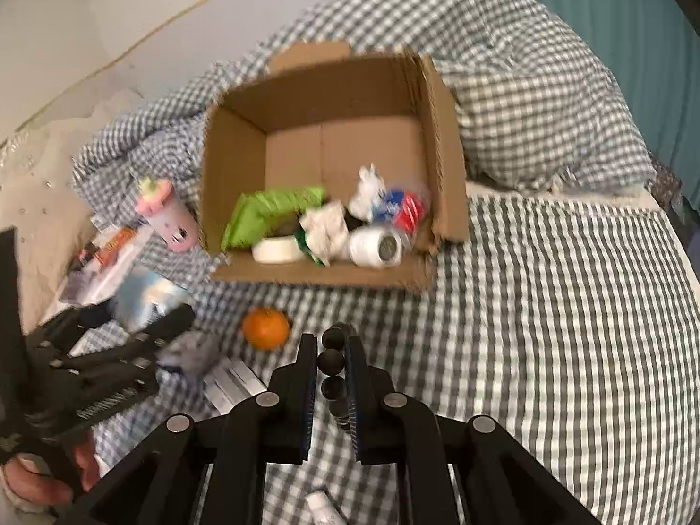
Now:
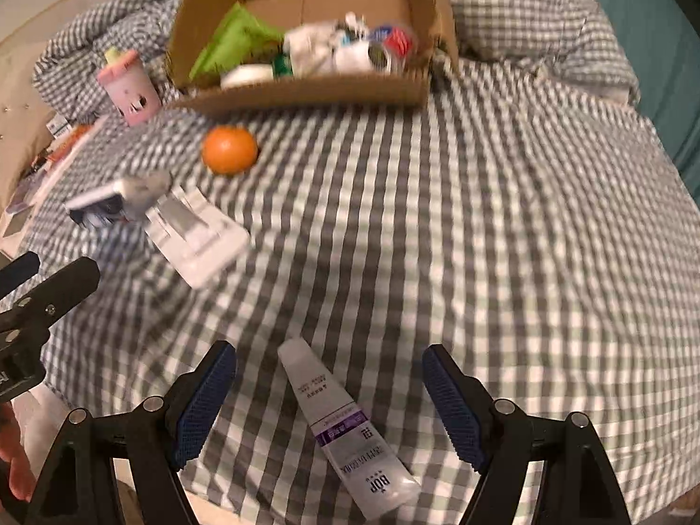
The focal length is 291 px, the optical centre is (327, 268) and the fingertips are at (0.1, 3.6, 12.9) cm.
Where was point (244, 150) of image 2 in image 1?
[279, 335]
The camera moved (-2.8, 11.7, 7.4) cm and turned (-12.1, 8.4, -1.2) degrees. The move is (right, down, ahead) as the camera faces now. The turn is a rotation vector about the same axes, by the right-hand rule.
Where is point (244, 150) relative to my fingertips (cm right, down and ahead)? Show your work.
Same point in image 1: (279, 335)
Lens distortion: too large to triangulate
Depth ≈ 25.1 cm
Right of the camera ≈ -7.8 cm
Down from the camera ≈ -11.2 cm
Offset = (right, down, depth) − fingertips = (-7.8, -11.2, 25.1) − (0.1, 3.6, 12.9) = (-7.9, -14.8, 12.2) cm
Would closing now pinch that exact spot? no
